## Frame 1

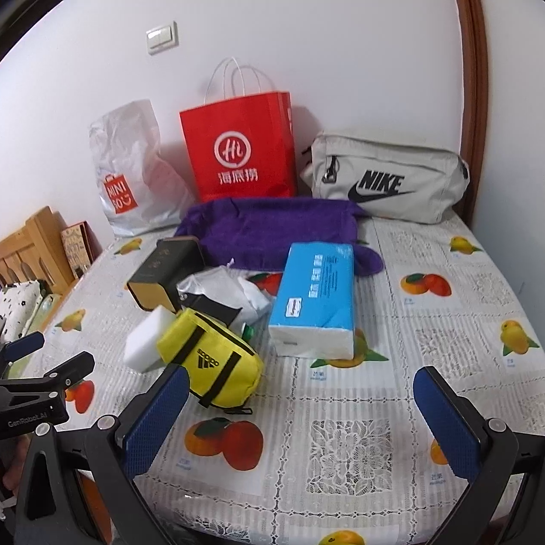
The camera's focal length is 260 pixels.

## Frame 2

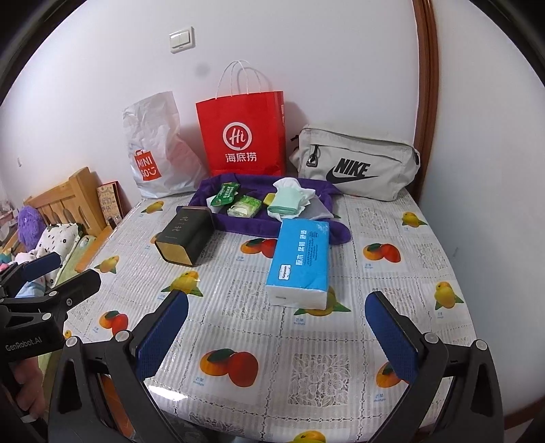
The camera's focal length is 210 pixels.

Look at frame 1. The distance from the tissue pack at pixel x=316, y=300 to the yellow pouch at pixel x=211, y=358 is 5 in.
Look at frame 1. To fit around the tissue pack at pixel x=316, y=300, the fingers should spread 3 in.
